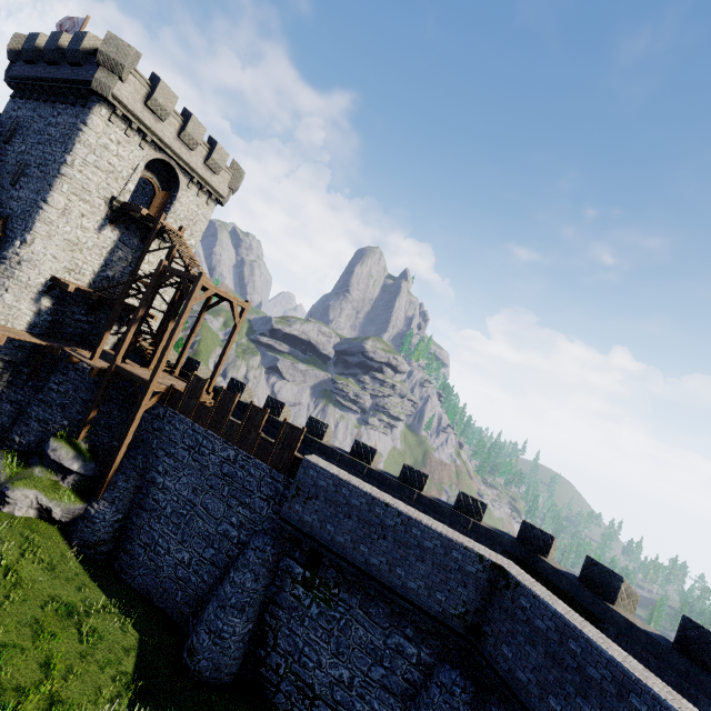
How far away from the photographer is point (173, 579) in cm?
1622

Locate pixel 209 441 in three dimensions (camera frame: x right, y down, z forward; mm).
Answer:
(-7050, 4155, 17156)

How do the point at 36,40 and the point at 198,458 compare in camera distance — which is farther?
the point at 36,40

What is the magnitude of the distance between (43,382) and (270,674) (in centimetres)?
1901

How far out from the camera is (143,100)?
21594 mm

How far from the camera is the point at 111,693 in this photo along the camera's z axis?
11.5 m

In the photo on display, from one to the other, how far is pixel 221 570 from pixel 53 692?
6.06m

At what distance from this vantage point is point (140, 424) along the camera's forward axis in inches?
739

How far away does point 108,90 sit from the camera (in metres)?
19.9

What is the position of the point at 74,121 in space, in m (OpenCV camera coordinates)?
(-16.11, -13.43, 20.42)

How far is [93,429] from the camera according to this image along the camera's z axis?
18.8m

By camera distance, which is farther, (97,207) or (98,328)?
(98,328)

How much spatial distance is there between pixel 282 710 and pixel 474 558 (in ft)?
31.6

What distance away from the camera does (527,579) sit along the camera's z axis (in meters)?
11.4

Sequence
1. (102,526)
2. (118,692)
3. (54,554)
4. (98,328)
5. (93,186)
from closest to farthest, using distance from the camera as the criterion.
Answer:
1. (118,692)
2. (54,554)
3. (102,526)
4. (93,186)
5. (98,328)

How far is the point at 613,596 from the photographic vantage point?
12414 millimetres

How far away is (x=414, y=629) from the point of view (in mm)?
12547

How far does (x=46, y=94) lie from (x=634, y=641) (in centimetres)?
3906

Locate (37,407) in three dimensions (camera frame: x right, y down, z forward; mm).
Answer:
(-17221, 2795, 19234)

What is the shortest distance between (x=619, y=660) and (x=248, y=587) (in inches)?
477

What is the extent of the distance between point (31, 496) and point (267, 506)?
36.0ft

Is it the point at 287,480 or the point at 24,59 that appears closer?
the point at 287,480

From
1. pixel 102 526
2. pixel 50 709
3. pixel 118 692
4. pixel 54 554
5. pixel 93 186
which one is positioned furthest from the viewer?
pixel 93 186
